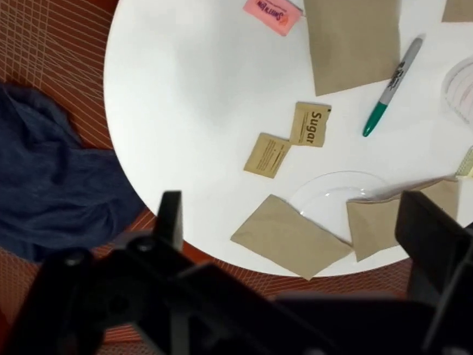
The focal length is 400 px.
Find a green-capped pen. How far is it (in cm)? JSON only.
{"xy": [412, 50], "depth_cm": 47.9}
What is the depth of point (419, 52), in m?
0.49
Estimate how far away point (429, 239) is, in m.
0.14
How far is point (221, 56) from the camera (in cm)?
49.5
